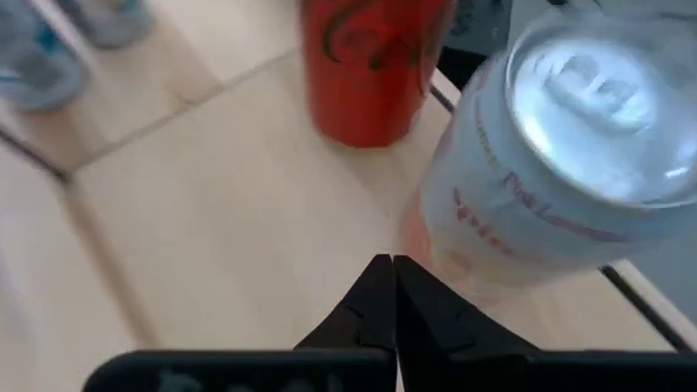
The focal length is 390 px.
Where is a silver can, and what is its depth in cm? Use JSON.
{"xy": [586, 154], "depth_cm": 8.4}
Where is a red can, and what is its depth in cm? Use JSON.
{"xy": [376, 27], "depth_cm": 13.5}
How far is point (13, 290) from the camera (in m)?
0.227
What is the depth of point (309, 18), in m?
0.147
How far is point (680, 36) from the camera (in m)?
1.449
